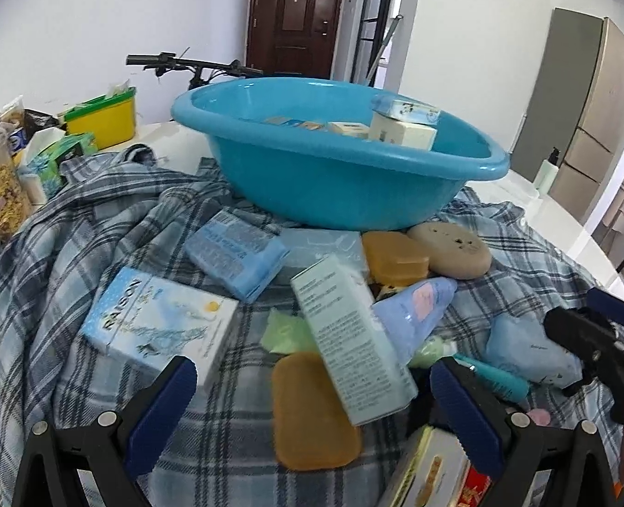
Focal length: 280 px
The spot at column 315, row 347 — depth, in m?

0.15 metres.

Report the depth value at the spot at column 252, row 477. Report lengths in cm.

10 centimetres.

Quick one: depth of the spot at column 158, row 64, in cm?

61 centimetres.

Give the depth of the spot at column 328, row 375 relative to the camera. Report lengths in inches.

5 inches.

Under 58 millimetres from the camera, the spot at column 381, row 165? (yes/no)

No.

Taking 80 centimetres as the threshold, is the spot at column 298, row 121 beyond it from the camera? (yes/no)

No.

